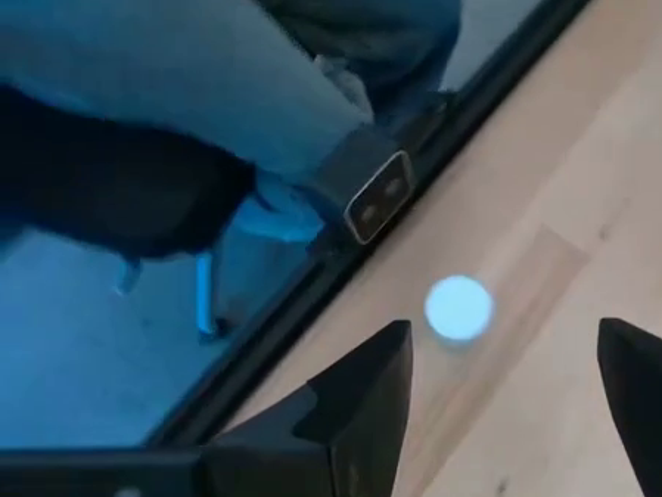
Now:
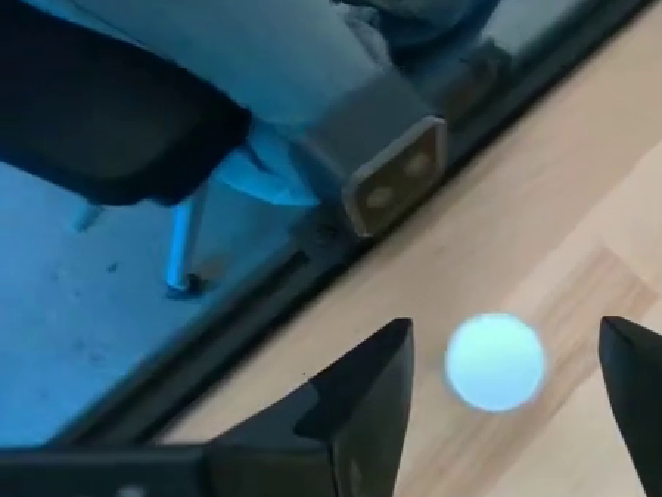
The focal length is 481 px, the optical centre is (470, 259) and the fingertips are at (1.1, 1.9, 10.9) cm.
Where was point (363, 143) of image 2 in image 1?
[353, 175]
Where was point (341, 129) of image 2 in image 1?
[333, 167]
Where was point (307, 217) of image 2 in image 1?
[318, 237]
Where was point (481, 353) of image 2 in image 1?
[454, 316]
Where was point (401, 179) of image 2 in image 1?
[383, 198]
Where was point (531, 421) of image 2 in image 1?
[496, 372]
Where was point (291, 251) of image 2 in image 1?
[310, 265]
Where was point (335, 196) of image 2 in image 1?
[337, 217]
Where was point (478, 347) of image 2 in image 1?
[452, 310]
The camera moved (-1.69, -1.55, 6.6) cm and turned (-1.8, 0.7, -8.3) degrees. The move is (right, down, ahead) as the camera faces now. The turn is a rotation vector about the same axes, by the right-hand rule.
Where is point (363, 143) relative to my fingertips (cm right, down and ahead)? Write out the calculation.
In image 1: (353, 175)
Lens distortion: small
Corrected for the turn = (353, 175) rotated by (1.8, -0.7, 8.3) degrees = (361, 142)
Parallax in x = 361 - 363 = -2 px, too small to triangulate
Depth by eye ~ 15.0 cm
Right of the camera = (x - centre x) * depth / focal length = (363 - 470) * 15.0 / 481 = -3.3 cm
Down from the camera = (y - centre y) * depth / focal length = (143 - 259) * 15.0 / 481 = -3.6 cm
From the fingertips = (right, down, depth) - fingertips = (-3.3, -3.6, 15.0) - (1.1, 1.9, 10.9) = (-4.4, -5.5, 4.1) cm
Between the fingers? no
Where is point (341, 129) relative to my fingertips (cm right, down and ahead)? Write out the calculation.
In image 1: (333, 167)
Lens distortion: small
Corrected for the turn = (333, 167) rotated by (1.8, -0.7, 8.3) degrees = (342, 131)
Parallax in y = 131 - 129 = 2 px, too small to triangulate
Depth by eye ~ 15.0 cm
Right of the camera = (x - centre x) * depth / focal length = (341 - 470) * 15.0 / 481 = -4.0 cm
Down from the camera = (y - centre y) * depth / focal length = (129 - 259) * 15.0 / 481 = -4.1 cm
From the fingertips = (right, down, depth) - fingertips = (-4.0, -4.1, 15.0) - (1.1, 1.9, 10.9) = (-5.1, -6.0, 4.1) cm
Between the fingers? no
